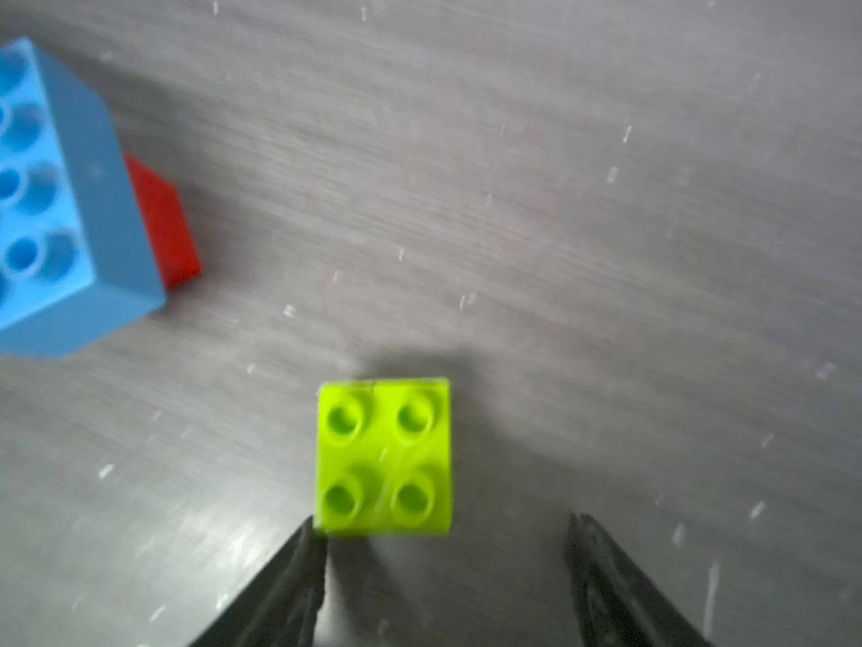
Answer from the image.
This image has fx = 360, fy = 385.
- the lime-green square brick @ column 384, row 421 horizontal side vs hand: left
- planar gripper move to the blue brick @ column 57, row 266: left by 8.3 centimeters; up by 6.5 centimeters
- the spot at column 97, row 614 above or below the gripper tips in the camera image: below
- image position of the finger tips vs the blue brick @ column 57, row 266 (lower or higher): lower
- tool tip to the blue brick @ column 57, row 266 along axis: 0.8 centimeters
